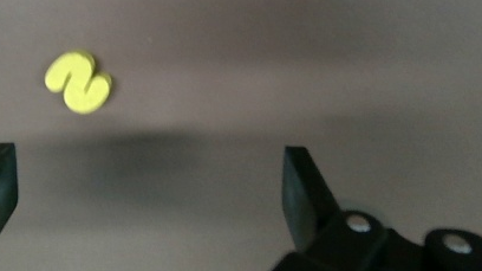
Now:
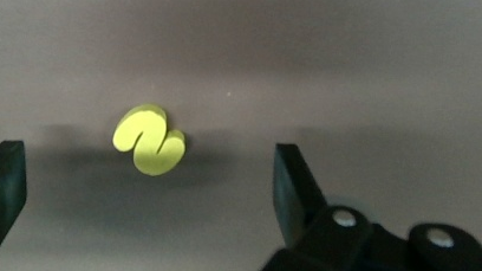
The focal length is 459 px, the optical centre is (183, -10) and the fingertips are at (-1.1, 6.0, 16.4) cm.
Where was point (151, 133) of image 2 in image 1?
[79, 74]
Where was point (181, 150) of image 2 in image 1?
[106, 90]
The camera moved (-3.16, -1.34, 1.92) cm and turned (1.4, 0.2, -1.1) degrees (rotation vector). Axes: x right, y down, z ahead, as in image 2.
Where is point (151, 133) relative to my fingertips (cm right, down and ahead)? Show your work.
Match in image 1: (79, 74)
Lens distortion: small
Without the rotation = (79, 74) rotated by (-1.4, -0.2, 1.1) degrees = (75, 84)
Shift in x = 75 - 151 = -76 px
Pixels from centre = 75 - 183 = -108 px
Depth = (focal length * move right - pixels from centre * move ahead) / shift = (459 * (-3.16) - (-108) * 1.92) / (-76) = (-1450.44 - (-207.36)) / (-76) = -1243.08 / (-76) = 16.4 cm
Right of the camera = (x - centre x) * depth / focal length = (151 - 183) * 16.4 / 459 = -1.1 cm
Down from the camera = (y - centre y) * depth / focal length = (133 - (-10)) * 16.4 / 459 = 5.1 cm
From the fingertips = (right, down, depth) - fingertips = (-1.1, 5.1, 16.4) - (-1.1, 6.0, 16.4) = (0.0, -0.9, 0.0) cm
Is that point where the fingertips would close? yes
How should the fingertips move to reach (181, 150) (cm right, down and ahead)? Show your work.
Match in image 1: (106, 90)
Lens distortion: small
Without the rotation = (106, 90) rotated by (-1.4, -0.2, 1.1) degrees = (102, 100)
Shift in x = 102 - 181 = -79 px
Pixels from centre = 102 - 183 = -81 px
Depth = (focal length * move right - pixels from centre * move ahead) / shift = (459 * (-3.16) - (-81) * 1.92) / (-79) = (-1450.44 - (-155.52)) / (-79) = -1294.92 / (-79) = 16.4 cm
Right of the camera = (x - centre x) * depth / focal length = (181 - 183) * 16.4 / 459 = -0.1 cm
Down from the camera = (y - centre y) * depth / focal length = (150 - (-10)) * 16.4 / 459 = 5.7 cm
From the fingertips = (right, down, depth) - fingertips = (-0.1, 5.7, 16.4) - (-1.1, 6.0, 16.4) = (1.0, -0.3, 0.0) cm
Is that point where the fingertips would close? yes
